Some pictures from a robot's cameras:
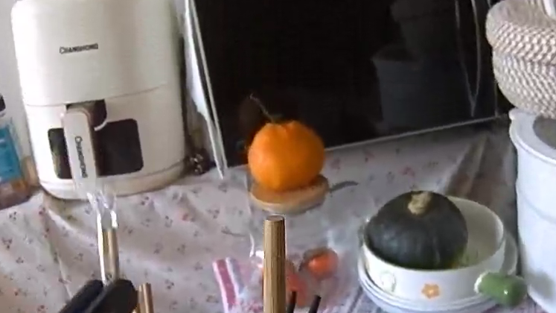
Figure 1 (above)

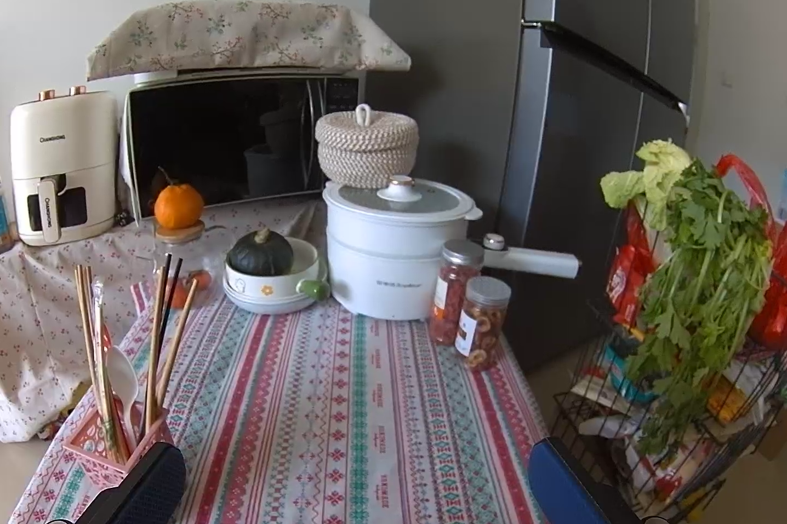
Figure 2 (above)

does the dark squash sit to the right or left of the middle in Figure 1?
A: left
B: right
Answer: B
